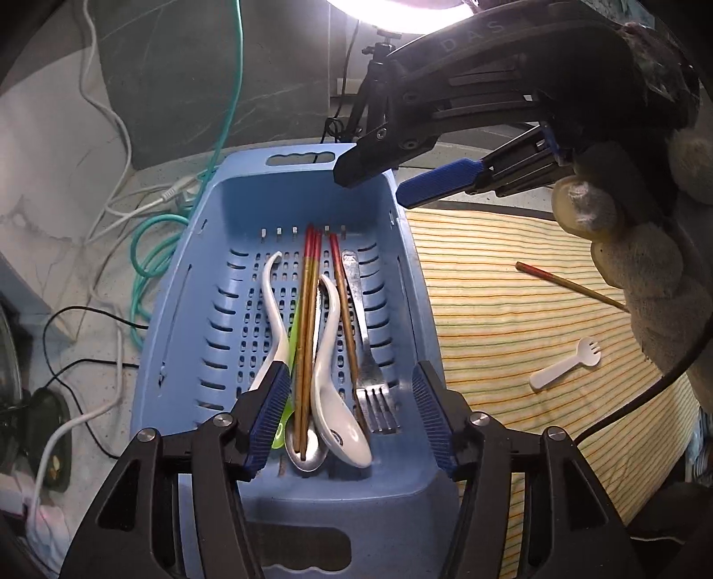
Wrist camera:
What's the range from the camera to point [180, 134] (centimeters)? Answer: about 31.5 centimeters
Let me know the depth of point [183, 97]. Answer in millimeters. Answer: about 267 millimeters
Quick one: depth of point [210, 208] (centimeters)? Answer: about 22.5 centimeters
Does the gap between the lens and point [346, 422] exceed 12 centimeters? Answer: yes
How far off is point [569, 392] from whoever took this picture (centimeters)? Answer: about 17.3 centimeters
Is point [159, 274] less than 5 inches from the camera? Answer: no
